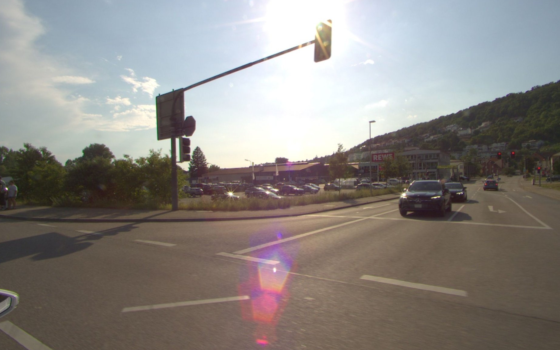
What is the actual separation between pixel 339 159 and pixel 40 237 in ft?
83.6

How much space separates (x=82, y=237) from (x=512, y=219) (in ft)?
52.1

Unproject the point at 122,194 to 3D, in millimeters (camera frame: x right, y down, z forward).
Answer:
(-9004, 1071, 17038)

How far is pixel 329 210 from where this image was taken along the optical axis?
17508 millimetres

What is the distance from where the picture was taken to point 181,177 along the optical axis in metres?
16.6

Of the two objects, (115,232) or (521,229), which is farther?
(521,229)

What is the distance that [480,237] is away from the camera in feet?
27.2

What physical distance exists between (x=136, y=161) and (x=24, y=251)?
35.5 ft

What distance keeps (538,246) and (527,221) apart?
6.04 metres

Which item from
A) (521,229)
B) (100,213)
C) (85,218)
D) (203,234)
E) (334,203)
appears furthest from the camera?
(334,203)

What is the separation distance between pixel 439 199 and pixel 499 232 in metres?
4.12

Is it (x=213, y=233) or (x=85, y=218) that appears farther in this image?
(x=85, y=218)

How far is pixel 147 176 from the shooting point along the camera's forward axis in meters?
16.8

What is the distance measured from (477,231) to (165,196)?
14473mm

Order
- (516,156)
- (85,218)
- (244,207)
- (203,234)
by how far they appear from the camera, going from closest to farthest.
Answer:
(203,234), (85,218), (244,207), (516,156)

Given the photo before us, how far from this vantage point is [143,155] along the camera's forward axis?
17.4m

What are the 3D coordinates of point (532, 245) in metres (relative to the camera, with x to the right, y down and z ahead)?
(6.16, 1.66, 7.19)

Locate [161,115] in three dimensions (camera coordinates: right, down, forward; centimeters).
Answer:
(-610, -294, 1531)

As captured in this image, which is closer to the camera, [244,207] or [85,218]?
[85,218]

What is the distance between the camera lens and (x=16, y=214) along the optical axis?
12507mm

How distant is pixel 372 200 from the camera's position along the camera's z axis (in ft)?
85.5

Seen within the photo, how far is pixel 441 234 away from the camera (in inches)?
338

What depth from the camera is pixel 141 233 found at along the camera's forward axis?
28.6 feet
